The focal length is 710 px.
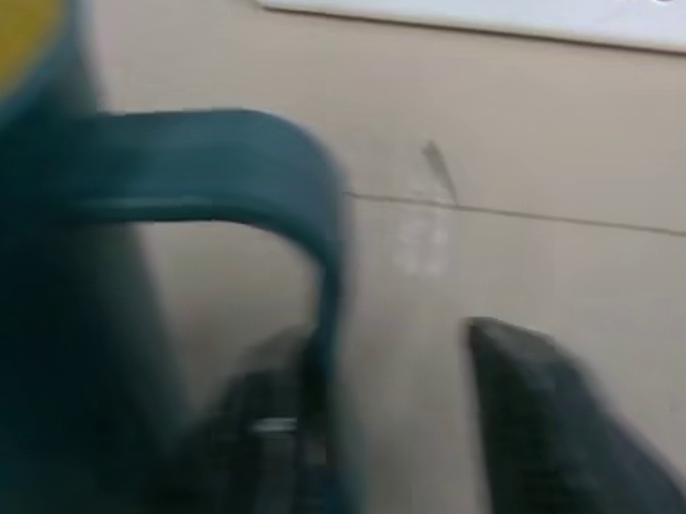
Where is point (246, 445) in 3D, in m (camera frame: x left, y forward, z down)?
(0.009, 0.068, 0.018)

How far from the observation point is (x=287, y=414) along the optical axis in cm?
7.2

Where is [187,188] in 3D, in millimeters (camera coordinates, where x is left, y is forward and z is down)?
(15, 68, -7)

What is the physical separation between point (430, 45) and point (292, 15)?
0.062m

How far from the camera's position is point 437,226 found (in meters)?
0.181

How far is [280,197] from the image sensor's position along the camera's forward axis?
70 millimetres

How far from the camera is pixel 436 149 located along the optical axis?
0.676 ft

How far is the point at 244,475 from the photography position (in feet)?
0.211

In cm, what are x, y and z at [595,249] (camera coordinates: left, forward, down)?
(-6.0, 17.1, -0.2)

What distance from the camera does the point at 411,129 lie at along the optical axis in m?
0.214

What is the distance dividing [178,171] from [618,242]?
0.432 ft

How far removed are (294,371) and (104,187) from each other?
29mm

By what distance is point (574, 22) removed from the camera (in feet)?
0.821

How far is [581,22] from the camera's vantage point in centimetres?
24.9

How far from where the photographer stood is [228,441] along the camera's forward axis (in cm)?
6.9
